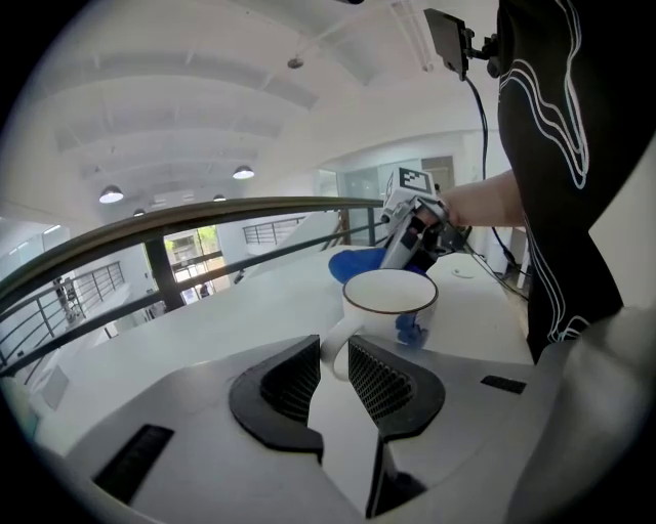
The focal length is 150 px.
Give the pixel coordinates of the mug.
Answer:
[392, 304]

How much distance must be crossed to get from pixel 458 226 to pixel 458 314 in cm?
14.7

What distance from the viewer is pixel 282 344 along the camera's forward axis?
0.089 m

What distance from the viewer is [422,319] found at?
109mm

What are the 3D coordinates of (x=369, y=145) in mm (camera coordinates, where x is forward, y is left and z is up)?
(2640, -748, 2298)

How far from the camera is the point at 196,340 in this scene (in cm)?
19.6

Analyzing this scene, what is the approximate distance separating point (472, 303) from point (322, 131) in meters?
4.254

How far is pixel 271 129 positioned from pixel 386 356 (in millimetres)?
5326

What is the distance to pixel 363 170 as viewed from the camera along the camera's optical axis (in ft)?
14.663

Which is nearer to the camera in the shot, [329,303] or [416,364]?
[416,364]

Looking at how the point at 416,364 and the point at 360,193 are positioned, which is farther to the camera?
the point at 360,193

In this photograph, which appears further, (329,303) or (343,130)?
(343,130)

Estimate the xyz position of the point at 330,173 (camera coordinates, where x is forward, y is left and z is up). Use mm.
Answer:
(4629, 47, 2825)

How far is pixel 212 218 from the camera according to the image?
422mm

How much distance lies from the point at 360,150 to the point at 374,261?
363.1 cm

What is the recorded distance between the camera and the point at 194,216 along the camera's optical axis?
370 millimetres

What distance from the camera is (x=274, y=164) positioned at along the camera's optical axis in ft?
13.792

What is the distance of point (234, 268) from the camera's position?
0.520m
